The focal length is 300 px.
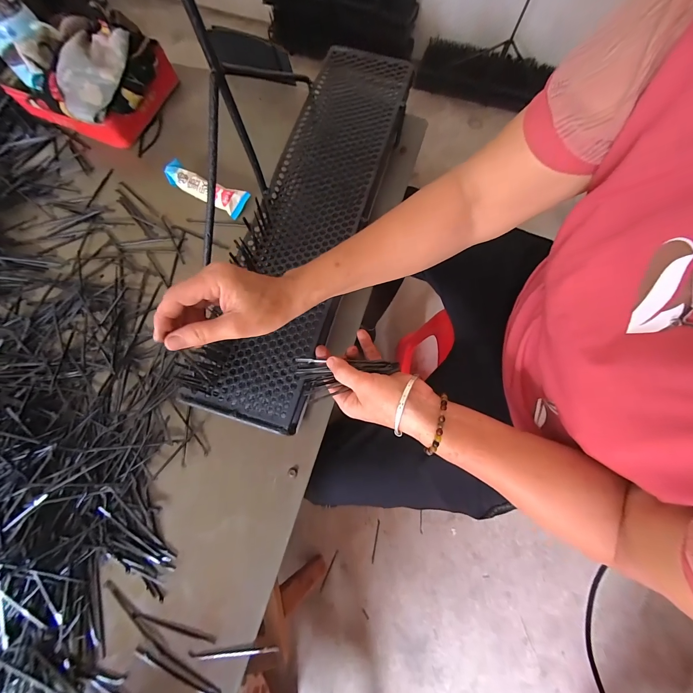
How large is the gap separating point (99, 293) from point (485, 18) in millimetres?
1777

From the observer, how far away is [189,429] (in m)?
0.428

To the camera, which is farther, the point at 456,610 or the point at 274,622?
the point at 456,610

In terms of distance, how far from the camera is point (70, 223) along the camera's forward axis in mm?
521

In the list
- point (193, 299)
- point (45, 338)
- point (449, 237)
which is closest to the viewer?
point (193, 299)

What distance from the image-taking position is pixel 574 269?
260 mm

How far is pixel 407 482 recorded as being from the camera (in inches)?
18.25

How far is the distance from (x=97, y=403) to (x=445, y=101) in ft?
5.489

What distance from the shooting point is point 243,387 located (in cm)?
36.7

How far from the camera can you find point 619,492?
266mm

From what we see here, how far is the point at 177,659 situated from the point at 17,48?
93.2 cm

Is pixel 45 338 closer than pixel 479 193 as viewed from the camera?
No

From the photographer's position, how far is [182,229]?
516 mm

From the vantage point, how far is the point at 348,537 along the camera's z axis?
0.878 meters

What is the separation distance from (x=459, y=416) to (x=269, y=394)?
0.213m

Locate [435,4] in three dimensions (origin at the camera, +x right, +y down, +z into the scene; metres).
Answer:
(0.357, -1.373, 1.221)

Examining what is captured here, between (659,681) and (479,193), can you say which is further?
(659,681)

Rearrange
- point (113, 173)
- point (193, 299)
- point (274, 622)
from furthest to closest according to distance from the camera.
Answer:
point (274, 622) > point (113, 173) > point (193, 299)

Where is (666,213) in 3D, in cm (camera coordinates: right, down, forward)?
(20.6, -8.6, 19.6)

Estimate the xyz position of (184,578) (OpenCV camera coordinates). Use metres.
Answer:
(-0.207, 0.297, 0.390)

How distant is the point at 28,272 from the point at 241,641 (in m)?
0.628

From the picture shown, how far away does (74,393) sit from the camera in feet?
1.435

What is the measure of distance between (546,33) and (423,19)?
0.493 m
